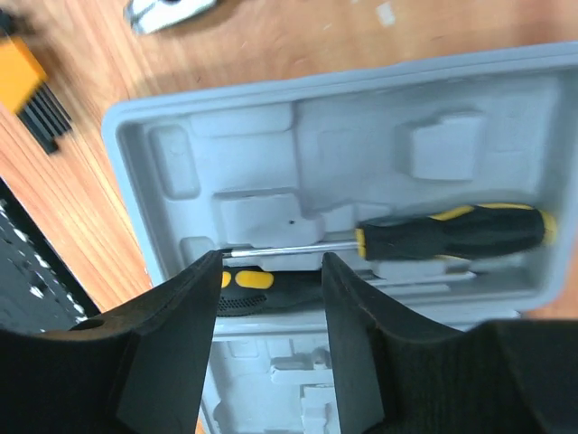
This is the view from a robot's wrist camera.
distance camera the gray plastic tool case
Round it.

Approximately 17 centimetres

